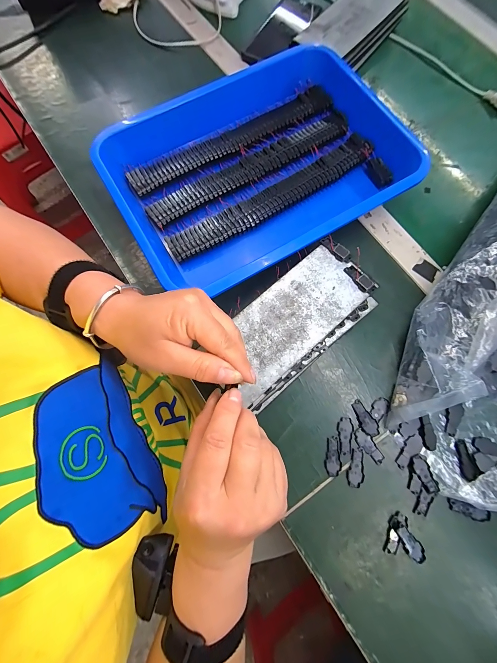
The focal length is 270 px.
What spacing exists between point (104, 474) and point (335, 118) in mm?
507

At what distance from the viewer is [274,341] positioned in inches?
11.02

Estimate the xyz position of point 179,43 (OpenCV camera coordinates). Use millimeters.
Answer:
(-113, -471, 438)

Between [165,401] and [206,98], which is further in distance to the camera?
[206,98]

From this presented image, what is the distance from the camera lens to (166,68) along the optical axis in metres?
0.442

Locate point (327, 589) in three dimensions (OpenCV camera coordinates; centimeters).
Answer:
(7.5, 24.6, 25.5)

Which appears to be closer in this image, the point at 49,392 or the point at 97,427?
the point at 49,392

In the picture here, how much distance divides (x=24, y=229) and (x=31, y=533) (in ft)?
0.822

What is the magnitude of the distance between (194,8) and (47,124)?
1.086 feet

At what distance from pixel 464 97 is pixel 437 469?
0.553 meters

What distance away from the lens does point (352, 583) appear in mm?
263

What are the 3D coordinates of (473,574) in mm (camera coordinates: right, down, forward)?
(220, 237, 262)

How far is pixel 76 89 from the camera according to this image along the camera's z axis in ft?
1.378

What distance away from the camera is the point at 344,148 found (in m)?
0.366

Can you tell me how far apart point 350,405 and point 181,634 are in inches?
9.32

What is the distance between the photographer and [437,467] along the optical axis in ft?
0.945

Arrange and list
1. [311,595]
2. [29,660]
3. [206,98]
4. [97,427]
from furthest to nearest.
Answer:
[311,595] → [206,98] → [97,427] → [29,660]

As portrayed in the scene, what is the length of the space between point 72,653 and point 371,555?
254 mm

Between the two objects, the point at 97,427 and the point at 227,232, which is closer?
the point at 97,427

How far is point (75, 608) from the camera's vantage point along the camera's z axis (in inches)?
6.41

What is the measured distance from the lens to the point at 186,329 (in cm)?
19.2

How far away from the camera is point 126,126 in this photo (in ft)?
1.123

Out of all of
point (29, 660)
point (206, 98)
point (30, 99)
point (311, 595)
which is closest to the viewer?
point (29, 660)
